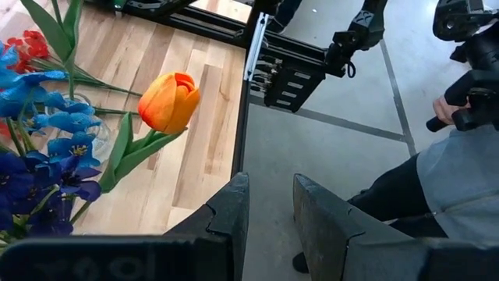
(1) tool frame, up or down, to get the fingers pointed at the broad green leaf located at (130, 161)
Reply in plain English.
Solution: To aim directly at the broad green leaf located at (130, 161), the end effector must shift, in its own frame, down.
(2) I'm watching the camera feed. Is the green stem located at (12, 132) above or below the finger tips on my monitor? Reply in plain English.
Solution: The green stem located at (12, 132) appears above the finger tips in the shot.
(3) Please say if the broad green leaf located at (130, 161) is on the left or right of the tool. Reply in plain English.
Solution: In this image, the broad green leaf located at (130, 161) sits on the gripper's left.
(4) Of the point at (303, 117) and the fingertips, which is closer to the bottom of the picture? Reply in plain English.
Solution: The fingertips are nearer the bottom of the picture than the point at (303, 117).
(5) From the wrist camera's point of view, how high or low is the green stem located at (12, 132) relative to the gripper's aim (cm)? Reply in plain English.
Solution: In the tool frame, the up-or-down offset from the tool line to the green stem located at (12, 132) is 0.3 cm up.
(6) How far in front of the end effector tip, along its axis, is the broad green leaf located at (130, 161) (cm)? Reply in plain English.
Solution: Along the gripper's pointing direction, the broad green leaf located at (130, 161) lies ahead of the fingertips by 8.1 cm.
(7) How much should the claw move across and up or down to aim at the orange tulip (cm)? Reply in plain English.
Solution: To line the gripper up with the orange tulip, it should move 6.2 cm to the left and 2.5 cm up.
